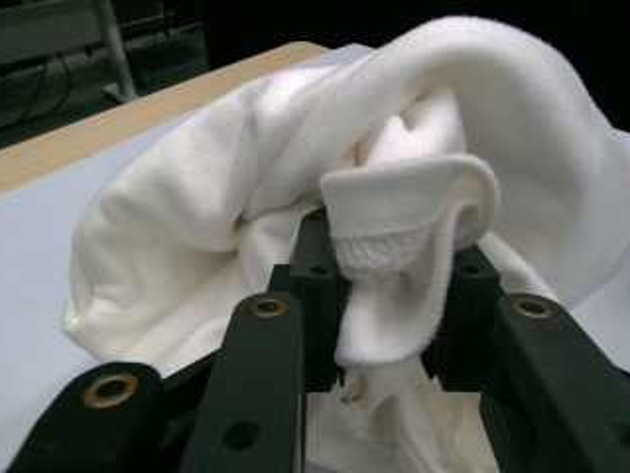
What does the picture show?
A dark two-fingered gripper is holding the edge of a piece of thick white fabric above a table with a pale surface.
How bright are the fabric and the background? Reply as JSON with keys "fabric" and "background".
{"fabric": "bright", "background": "dark"}
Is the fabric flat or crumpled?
The fabric is crumpled.
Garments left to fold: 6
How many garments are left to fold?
There are 6 garments left to fold.
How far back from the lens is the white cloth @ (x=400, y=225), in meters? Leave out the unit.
0.083
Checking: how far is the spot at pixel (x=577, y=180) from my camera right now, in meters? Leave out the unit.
0.088
